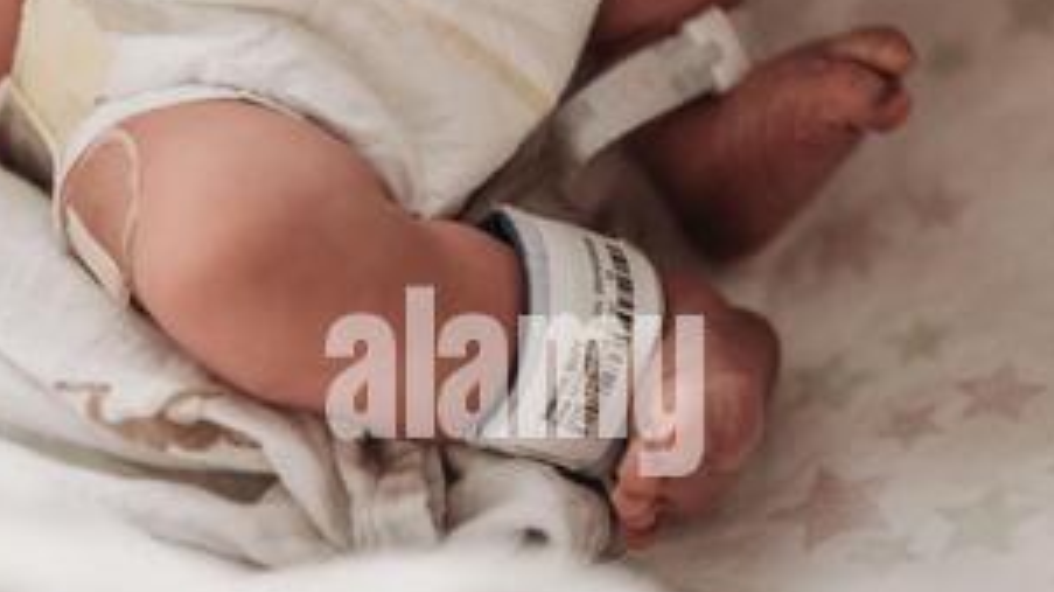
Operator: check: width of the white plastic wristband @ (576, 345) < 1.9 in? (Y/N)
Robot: Y.
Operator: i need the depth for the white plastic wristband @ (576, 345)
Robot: 21.3 in.
